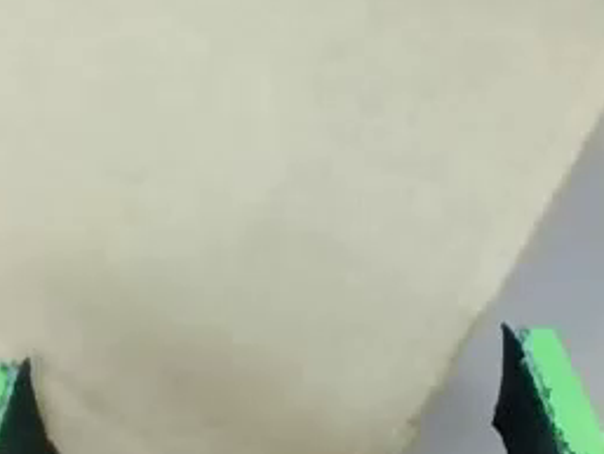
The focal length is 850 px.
Along the camera's viewing axis, the spot at pixel (259, 78) is 15.5 cm out.
The spot at pixel (372, 111) sits 15.7 cm from the camera.
The estimated depth of the spot at pixel (452, 38) from the camera is 16.1 cm.
From where the picture was taken, the spot at pixel (160, 424) is about 14.7 cm away.
